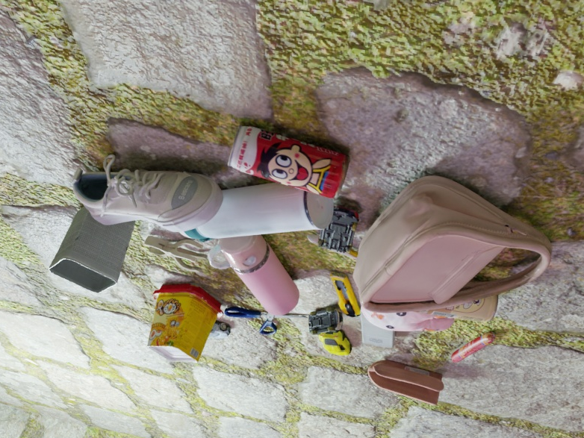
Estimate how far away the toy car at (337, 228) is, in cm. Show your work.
Edges: (342, 208), (335, 251)
Actual size across the line of sight ~ 5.8 cm
Size in the image = sqrt((342 - 335)**2 + (251 - 208)**2) = 44 px
Focal length ~ 690 px
Distance = focal length * actual size / size in the image = 690 * 5.8 / 44 = 91.0 cm
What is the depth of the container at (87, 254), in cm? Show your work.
Edges: (85, 207), (62, 277)
Actual size across the line of sight ~ 11.5 cm
Size in the image = sqrt((85 - 62)**2 + (277 - 207)**2) = 74 px
Distance = focal length * actual size / size in the image = 690 * 11.5 / 74 = 107.2 cm
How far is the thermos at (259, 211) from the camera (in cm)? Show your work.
Edges: (183, 232), (331, 218)
Actual size across the line of sight ~ 19.7 cm
Size in the image = sqrt((331 - 183)**2 + (232 - 218)**2) = 149 px
Distance = focal length * actual size / size in the image = 690 * 19.7 / 149 = 91.2 cm
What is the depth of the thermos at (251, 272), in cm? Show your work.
Edges: (218, 239), (296, 305)
Actual size across the line of sight ~ 15.7 cm
Size in the image = sqrt((296 - 218)**2 + (305 - 239)**2) = 102 px
Distance = focal length * actual size / size in the image = 690 * 15.7 / 102 = 106.2 cm
